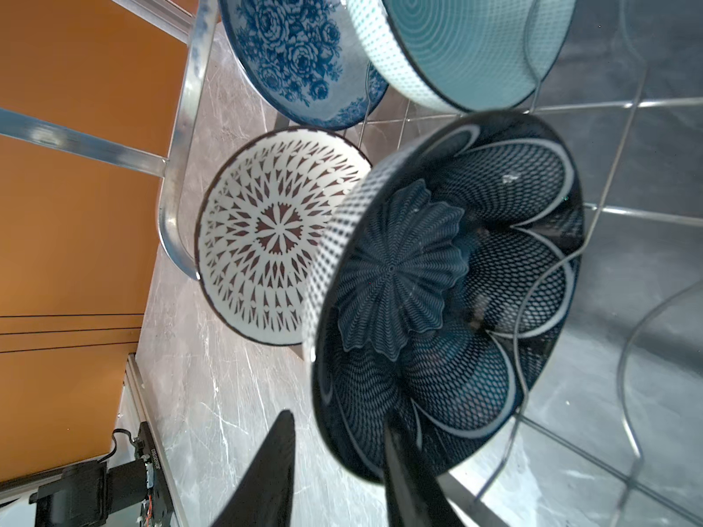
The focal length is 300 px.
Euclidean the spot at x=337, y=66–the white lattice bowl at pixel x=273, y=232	0.12 m
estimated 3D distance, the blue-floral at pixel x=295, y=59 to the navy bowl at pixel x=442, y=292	0.18 m
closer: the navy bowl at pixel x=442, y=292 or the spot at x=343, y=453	The spot at x=343, y=453
